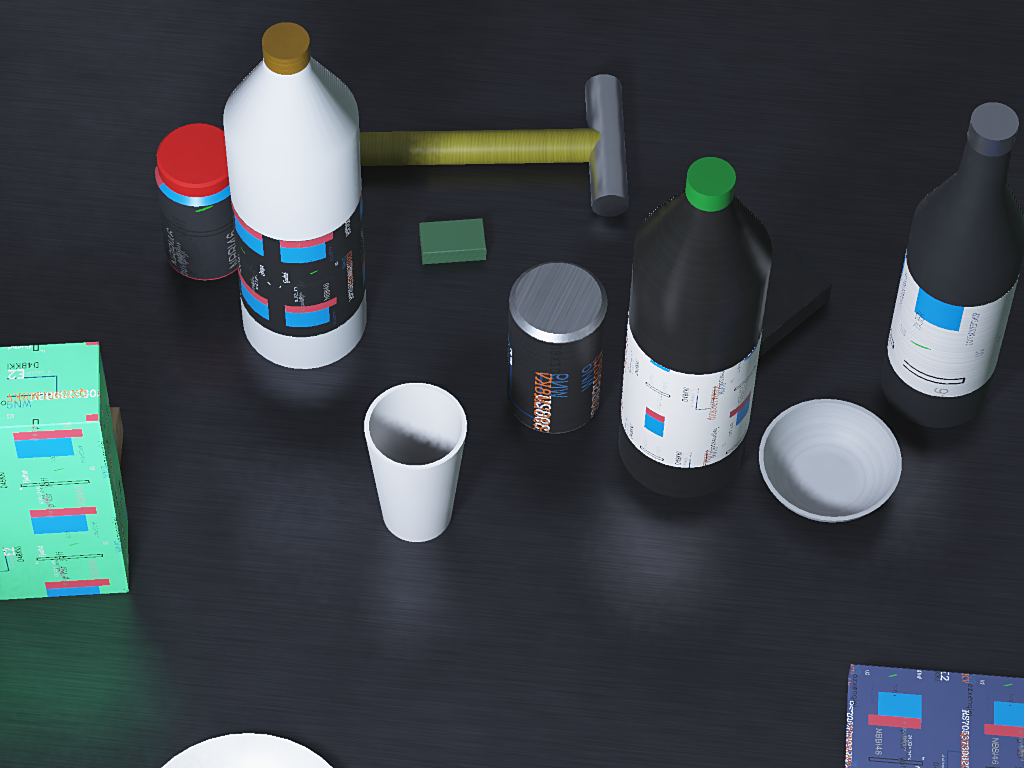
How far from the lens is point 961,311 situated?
2.15 meters

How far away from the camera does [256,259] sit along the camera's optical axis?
219.5 centimetres

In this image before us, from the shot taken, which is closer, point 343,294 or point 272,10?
point 343,294

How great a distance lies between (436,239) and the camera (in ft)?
7.66

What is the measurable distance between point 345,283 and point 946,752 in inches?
20.22

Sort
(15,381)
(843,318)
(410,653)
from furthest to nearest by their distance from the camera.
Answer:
1. (843,318)
2. (410,653)
3. (15,381)

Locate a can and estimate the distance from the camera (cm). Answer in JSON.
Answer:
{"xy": [556, 346], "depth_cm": 216.9}

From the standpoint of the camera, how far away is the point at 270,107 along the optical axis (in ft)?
6.81

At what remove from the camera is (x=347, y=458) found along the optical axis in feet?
7.39

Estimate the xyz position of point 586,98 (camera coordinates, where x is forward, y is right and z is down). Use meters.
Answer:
(2.406, 0.055, -0.211)

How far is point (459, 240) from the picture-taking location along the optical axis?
91.96 inches

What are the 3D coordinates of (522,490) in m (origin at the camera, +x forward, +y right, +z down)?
(2.240, 0.007, 0.073)

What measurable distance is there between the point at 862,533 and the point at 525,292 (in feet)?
0.94

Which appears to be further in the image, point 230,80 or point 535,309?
point 230,80

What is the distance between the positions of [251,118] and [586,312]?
0.26 metres

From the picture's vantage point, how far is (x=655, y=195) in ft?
7.80

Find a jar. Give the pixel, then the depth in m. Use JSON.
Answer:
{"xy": [196, 202], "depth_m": 2.248}

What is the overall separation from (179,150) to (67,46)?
0.24 meters

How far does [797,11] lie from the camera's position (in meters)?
2.47
